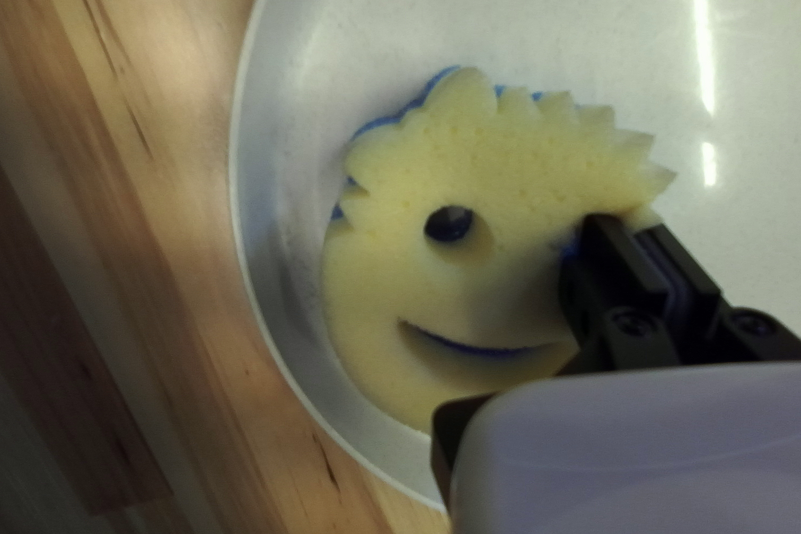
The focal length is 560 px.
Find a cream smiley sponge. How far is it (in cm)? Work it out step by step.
Location: (480, 173)
Opposite edges: (369, 398), (558, 93)
Span in pixels = √((558 − 369)² + (398 − 93)²) = 359 px
Physical span ≈ 9.9 cm
Distance = focal length × physical span ÷ span in pixels = 560 × 9.9 ÷ 359 = 15.4 cm
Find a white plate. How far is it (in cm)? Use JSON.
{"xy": [738, 53], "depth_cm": 17.3}
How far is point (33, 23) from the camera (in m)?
0.16
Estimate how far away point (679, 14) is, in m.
0.17
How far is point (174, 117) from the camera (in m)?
0.17
